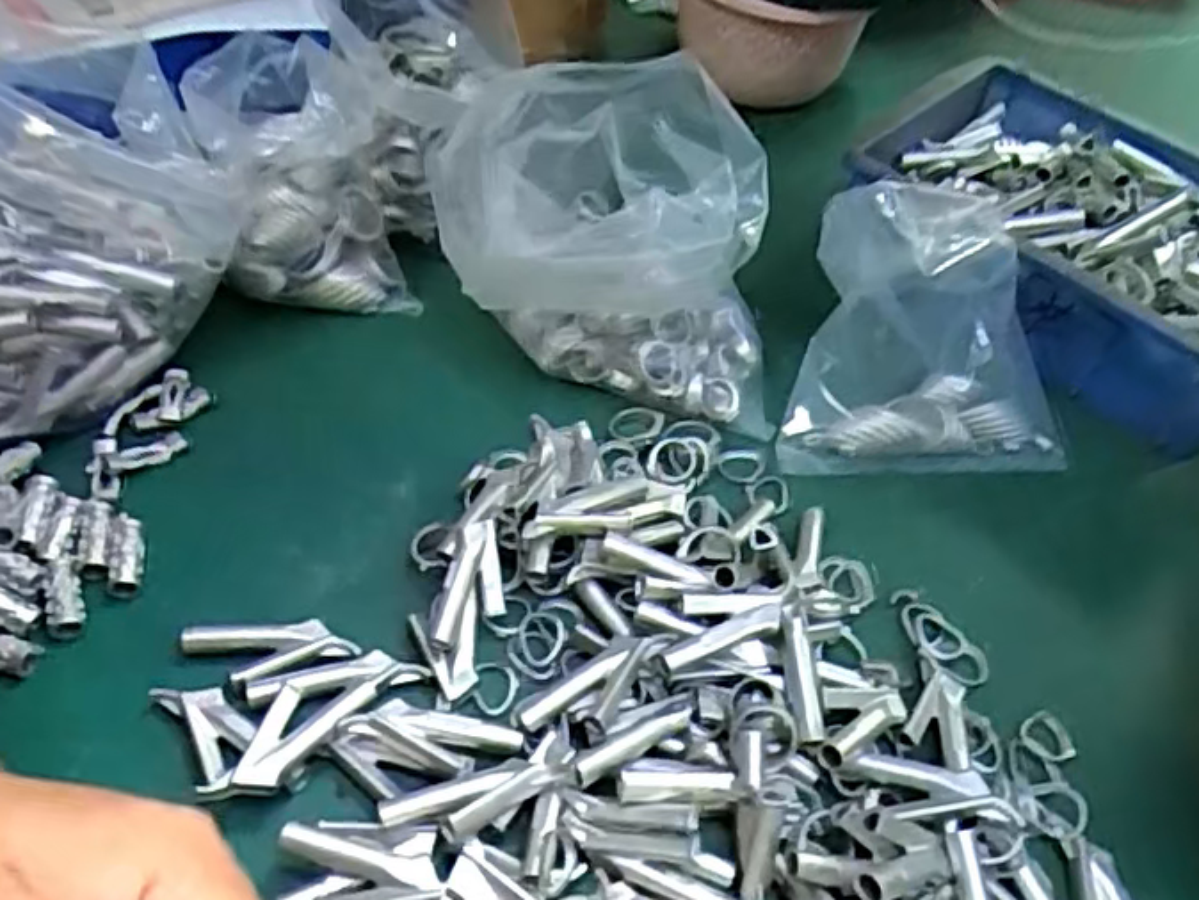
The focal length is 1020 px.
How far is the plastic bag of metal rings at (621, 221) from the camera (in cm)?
50.1
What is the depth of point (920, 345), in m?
0.444
